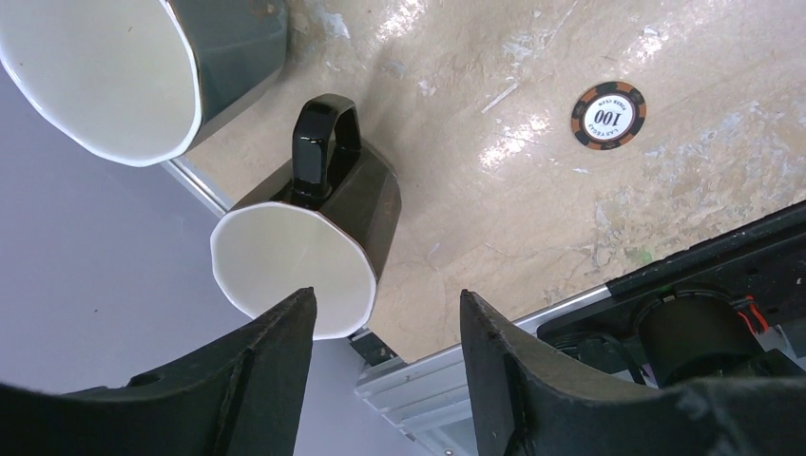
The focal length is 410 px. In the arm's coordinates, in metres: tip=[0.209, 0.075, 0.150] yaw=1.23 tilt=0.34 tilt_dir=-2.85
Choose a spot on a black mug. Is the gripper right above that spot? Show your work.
Black mug: at (323, 228)
Going straight down, the gripper lands at: (440, 153)
Offset right in the picture ≈ -0.037 m
Offset up in the picture ≈ 0.005 m, after correcting for the viewing angle (in raw pixels, the point is below the landing spot)
Picture right, in the arm's axes = (cos(yaw), sin(yaw)) = (cos(1.23), sin(1.23)) = (0.334, 0.942)
Picture up, in the arm's axes = (-sin(yaw), cos(yaw)) = (-0.942, 0.334)
Move = offset right × picture right + offset up × picture up = -0.037 × (0.334, 0.942) + 0.005 × (-0.942, 0.334) = (-0.017, -0.033) m
Goal = tip + move = (0.209, 0.075) + (-0.017, -0.033) = (0.192, 0.042) m
Length of the move = √((-0.017)² + (-0.033)²) = 0.037 m
Lined up (within 0.02 m)? 0.037 ≥ 0.02, so no
